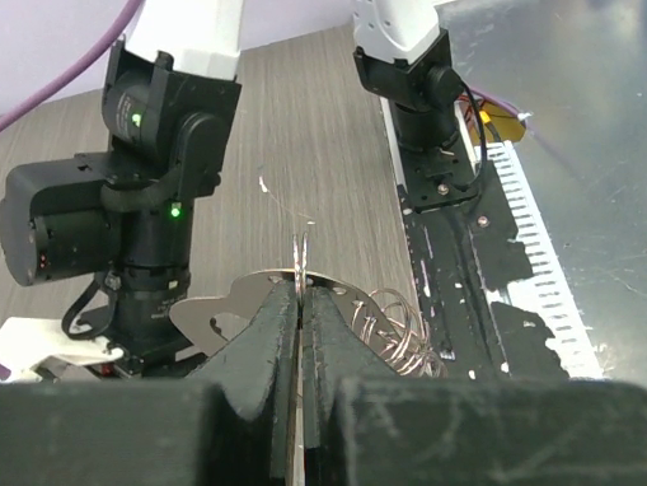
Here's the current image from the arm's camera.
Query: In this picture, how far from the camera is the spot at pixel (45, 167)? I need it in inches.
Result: 12.4 in
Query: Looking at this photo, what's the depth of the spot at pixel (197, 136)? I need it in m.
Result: 0.326 m
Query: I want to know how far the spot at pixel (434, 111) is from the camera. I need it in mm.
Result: 541 mm
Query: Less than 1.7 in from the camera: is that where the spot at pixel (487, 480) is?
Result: yes
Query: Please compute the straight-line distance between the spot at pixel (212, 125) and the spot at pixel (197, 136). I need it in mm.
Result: 12 mm
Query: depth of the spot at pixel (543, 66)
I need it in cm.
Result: 64.4 cm
